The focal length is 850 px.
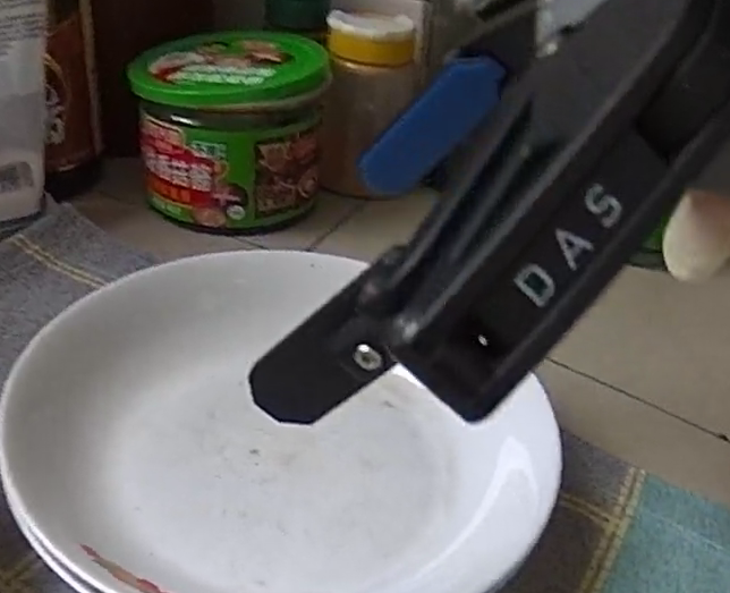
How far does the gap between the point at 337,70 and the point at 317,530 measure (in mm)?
270

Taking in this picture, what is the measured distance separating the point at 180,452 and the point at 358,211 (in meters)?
0.22

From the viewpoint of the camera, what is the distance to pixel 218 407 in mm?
303

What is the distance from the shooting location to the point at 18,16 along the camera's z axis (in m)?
0.36

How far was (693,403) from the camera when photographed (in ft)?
1.19

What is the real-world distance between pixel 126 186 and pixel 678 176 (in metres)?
0.39

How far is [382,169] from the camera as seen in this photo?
0.27m

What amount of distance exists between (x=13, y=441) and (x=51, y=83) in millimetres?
235

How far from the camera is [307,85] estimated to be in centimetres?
40.5

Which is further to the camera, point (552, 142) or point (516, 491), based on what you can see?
point (516, 491)

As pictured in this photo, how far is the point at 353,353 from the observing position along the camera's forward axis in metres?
0.17

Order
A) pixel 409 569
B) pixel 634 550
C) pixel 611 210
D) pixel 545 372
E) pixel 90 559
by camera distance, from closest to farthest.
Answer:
1. pixel 611 210
2. pixel 90 559
3. pixel 409 569
4. pixel 634 550
5. pixel 545 372

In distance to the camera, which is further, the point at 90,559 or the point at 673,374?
the point at 673,374

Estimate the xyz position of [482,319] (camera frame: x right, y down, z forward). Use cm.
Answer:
(1.8, 0.3, 12.8)

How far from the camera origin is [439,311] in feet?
0.41

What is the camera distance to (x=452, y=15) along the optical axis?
1.461ft

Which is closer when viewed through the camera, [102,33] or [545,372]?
[545,372]

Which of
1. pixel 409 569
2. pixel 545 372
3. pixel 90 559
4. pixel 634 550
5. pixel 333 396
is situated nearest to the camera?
pixel 333 396

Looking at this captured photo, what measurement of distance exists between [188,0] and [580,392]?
323 millimetres

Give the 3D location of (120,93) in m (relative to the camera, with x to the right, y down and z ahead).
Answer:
(-0.136, -0.120, 0.466)

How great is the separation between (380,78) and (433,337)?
34.3cm

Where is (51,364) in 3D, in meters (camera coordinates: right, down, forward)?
(-0.108, 0.023, 0.276)

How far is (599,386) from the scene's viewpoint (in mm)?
363
